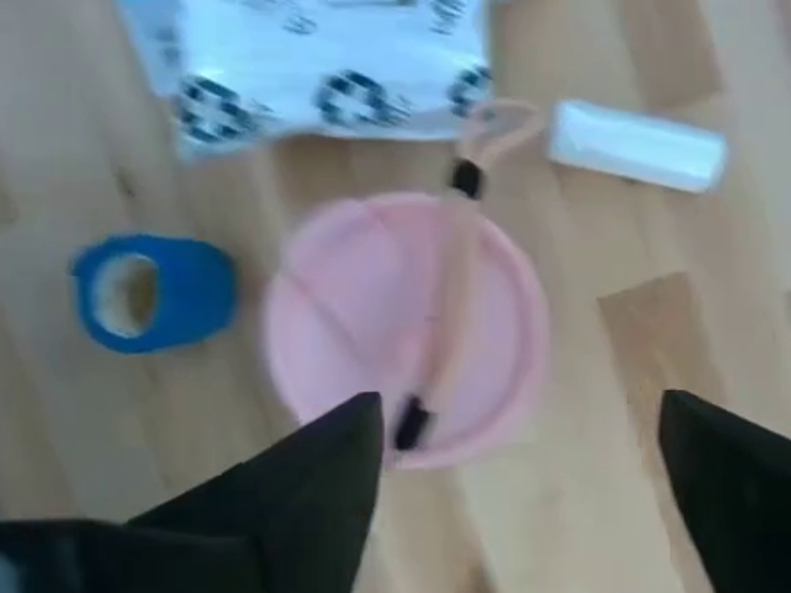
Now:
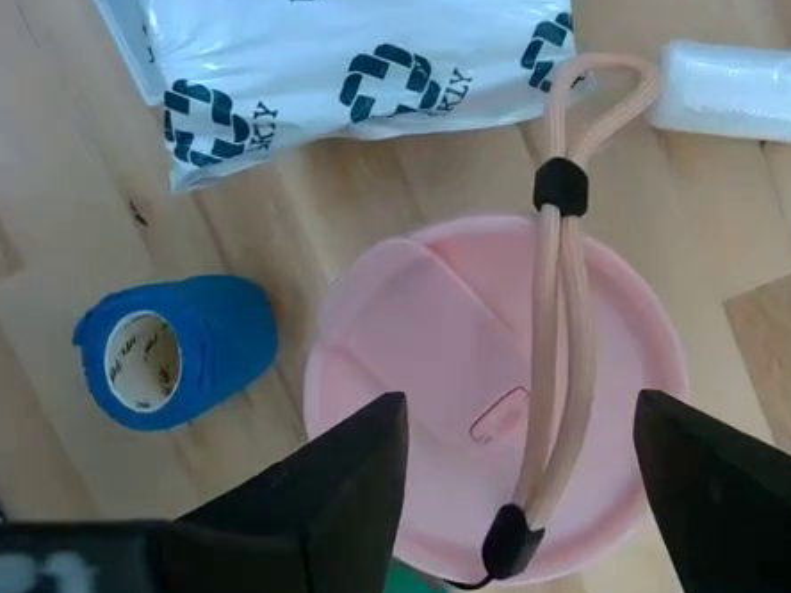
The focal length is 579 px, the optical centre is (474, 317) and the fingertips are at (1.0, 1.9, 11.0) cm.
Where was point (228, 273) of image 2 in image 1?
[201, 240]
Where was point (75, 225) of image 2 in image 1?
[70, 189]
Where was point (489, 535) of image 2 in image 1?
[399, 422]
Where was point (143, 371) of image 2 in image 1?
[125, 305]
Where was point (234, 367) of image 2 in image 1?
[197, 316]
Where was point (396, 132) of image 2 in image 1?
[355, 134]
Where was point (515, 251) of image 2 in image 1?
[433, 220]
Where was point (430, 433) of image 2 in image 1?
[361, 347]
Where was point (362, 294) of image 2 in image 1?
[318, 238]
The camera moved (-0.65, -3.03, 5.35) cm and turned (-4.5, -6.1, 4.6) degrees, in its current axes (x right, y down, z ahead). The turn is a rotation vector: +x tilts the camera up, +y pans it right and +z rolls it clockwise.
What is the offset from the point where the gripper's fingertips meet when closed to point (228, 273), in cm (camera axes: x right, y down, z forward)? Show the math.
In image 1: (201, 240)
Lens distortion: small
Corrected for the turn = (201, 240) rotated by (4.5, 6.1, -4.6) degrees = (263, 217)
Parallax in y = 217 - 273 = -56 px
Pixels from centre = 217 - 317 = -100 px
Depth = (focal length × move down - pixels from centre × move ahead) / parallax = (579 × (-3.03) - (-100) × 5.35) / (-56) = (-1754.37 - (-535)) / (-56) = -1219.37 / (-56) = 21.8 cm
Right of the camera = (x - centre x) × depth / focal length = (228 - 474) × 21.8 / 579 = -9.3 cm
Down from the camera = (y - centre y) × depth / focal length = (273 - 317) × 21.8 / 579 = -1.7 cm
From the fingertips = (right, down, depth) - fingertips = (-9.3, -1.7, 21.8) - (1.0, 1.9, 11.0) = (-10.3, -3.6, 10.8) cm
Would closing now pinch that exact spot? no
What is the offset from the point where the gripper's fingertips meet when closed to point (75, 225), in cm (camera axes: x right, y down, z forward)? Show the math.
In image 1: (70, 189)
Lens distortion: small
Corrected for the turn = (70, 189) rotated by (4.5, 6.1, -4.6) degrees = (139, 180)
Parallax in x = 139 - 75 = 64 px
Pixels from centre = 139 - 474 = -335 px
Depth = (focal length × move right - pixels from centre × move ahead) / parallax = (579 × (-0.65) - (-335) × 5.35) / 64 = (-376.35 - (-1792.25)) / 64 = 1415.9 / 64 = 22.1 cm
Right of the camera ≈ -15.4 cm
Down from the camera ≈ -3.6 cm
From the fingertips = (right, down, depth) - fingertips = (-15.4, -3.6, 22.1) - (1.0, 1.9, 11.0) = (-16.4, -5.5, 11.1) cm
Would closing now pinch that exact spot? no
